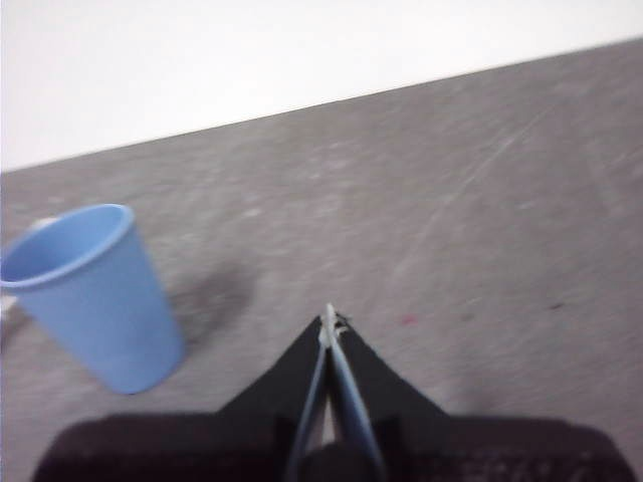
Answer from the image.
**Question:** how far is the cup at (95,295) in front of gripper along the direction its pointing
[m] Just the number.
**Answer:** 0.106

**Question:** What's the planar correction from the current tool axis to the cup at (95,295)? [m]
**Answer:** 0.128 left; 0.046 down

